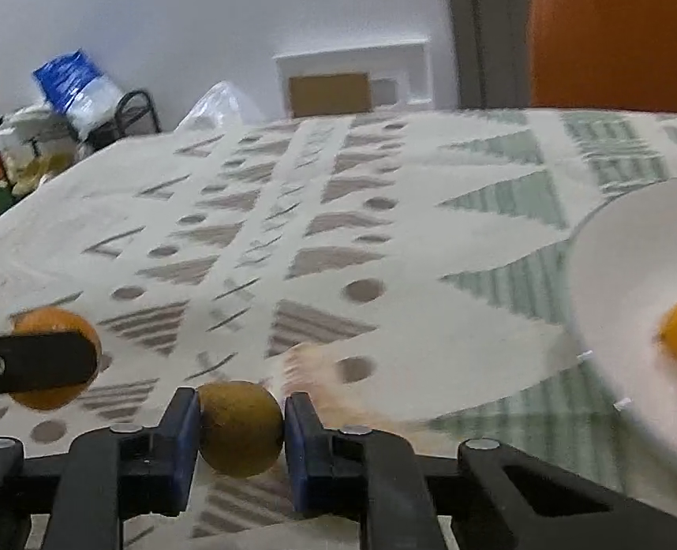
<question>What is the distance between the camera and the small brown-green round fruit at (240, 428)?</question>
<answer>Its depth is about 0.119 m.</answer>
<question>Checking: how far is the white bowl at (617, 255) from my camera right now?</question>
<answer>It's 0.239 m away.</answer>
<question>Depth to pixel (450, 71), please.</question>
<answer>Roughly 1.602 m.</answer>
